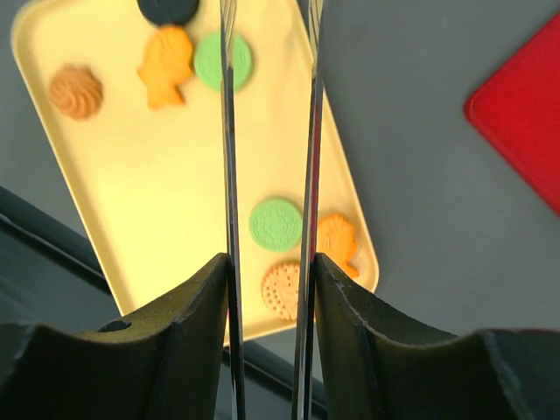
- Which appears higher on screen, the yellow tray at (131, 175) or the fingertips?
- The yellow tray at (131, 175)
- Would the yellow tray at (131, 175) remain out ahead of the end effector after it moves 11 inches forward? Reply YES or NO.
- NO
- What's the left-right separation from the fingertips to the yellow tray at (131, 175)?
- Left by 4.7 inches
